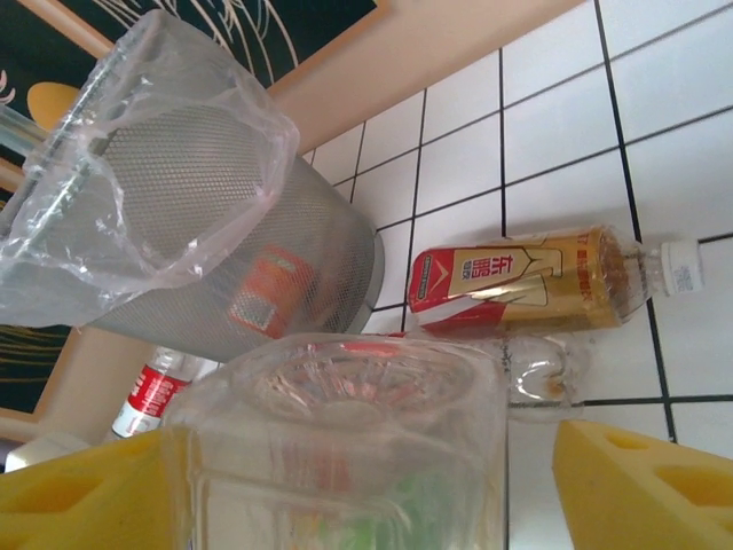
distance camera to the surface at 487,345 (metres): 0.347
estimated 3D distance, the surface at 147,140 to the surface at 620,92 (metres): 0.368
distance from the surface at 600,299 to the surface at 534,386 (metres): 0.088
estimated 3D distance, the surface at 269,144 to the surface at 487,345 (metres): 0.224
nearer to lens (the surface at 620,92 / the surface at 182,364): surface at 620,92
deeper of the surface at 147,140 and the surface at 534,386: surface at 534,386
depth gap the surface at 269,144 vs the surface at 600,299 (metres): 0.079
